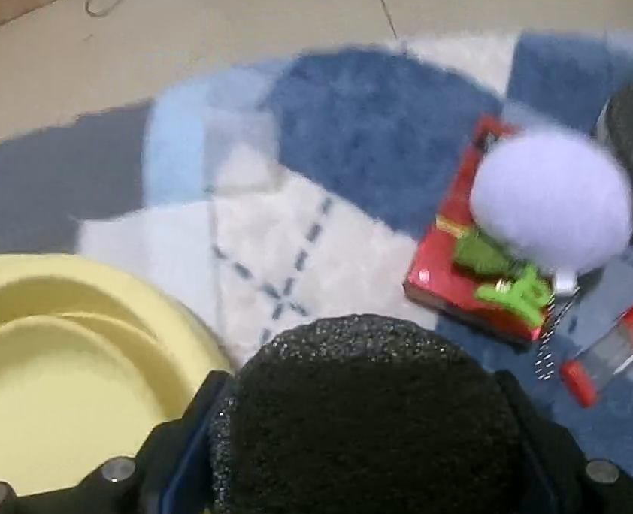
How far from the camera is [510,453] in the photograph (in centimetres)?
7.9

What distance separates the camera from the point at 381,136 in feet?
0.672

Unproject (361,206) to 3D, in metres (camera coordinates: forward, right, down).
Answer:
(0.193, 0.019, -0.022)

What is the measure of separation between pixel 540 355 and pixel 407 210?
0.082 metres

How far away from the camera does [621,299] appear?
0.164 m

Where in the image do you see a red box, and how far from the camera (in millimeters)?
[446,264], 157 millimeters

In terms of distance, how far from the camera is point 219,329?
179 mm

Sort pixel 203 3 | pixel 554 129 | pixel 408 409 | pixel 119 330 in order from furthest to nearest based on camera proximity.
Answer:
1. pixel 203 3
2. pixel 554 129
3. pixel 119 330
4. pixel 408 409

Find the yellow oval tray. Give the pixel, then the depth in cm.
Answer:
(10, 444), 16.5 cm

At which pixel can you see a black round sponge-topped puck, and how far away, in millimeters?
(363, 467), 78 millimeters

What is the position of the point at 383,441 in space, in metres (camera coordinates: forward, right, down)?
(0.079, 0.012, 0.034)

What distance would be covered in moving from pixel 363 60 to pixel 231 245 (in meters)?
0.121

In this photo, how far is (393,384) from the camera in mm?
83

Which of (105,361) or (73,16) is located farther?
(73,16)

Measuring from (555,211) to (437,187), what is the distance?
6.5 centimetres

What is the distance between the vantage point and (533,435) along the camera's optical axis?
8.1cm

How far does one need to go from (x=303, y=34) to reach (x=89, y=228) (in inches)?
33.20

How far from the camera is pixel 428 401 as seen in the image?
3.19 inches

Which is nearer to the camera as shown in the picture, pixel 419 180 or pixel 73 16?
pixel 419 180

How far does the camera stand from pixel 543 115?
0.200 metres

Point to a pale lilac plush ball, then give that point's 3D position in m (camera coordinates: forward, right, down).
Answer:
[551, 211], at (0.134, 0.076, -0.015)
